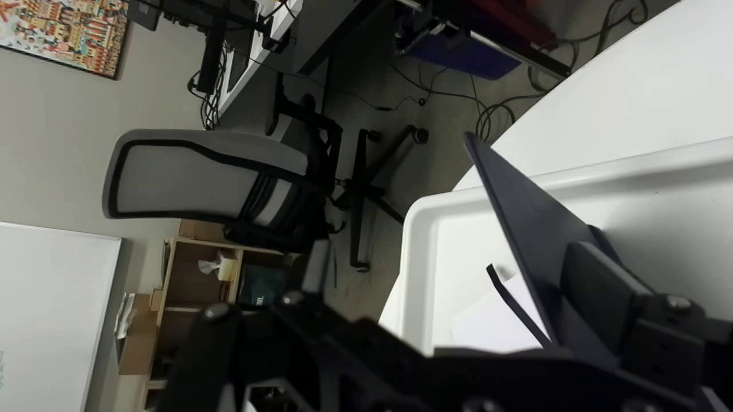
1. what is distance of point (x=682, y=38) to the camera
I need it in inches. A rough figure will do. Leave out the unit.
11
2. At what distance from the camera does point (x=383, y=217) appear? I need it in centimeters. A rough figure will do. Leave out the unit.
212
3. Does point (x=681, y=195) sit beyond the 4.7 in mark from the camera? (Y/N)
Y
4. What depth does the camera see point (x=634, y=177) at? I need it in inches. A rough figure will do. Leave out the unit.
10
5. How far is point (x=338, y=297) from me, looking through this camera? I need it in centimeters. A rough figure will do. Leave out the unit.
239
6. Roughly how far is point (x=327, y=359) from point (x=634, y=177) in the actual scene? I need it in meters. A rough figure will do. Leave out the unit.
0.25
